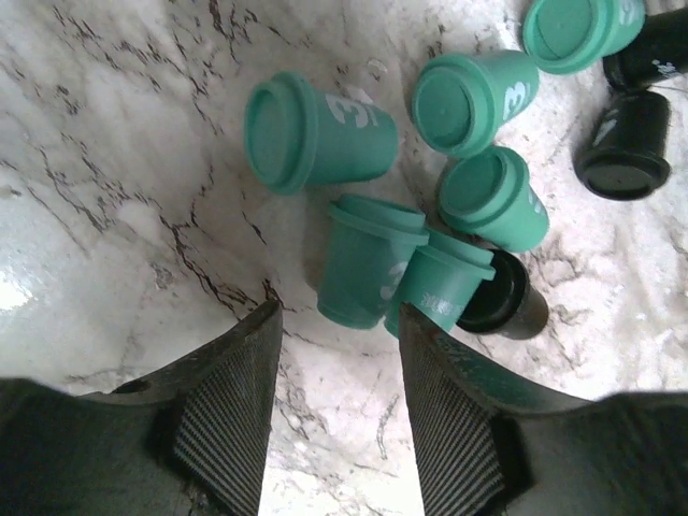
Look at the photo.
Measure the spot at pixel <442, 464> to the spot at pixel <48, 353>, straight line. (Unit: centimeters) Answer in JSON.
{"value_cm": 12.1}

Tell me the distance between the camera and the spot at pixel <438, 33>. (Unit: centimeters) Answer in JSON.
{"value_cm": 16.2}

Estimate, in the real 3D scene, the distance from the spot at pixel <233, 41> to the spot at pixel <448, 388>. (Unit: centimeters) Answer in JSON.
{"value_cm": 12.2}

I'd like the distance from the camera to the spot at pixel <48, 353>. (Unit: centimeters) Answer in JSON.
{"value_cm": 12.9}

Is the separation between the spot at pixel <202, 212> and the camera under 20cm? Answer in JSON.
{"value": true}

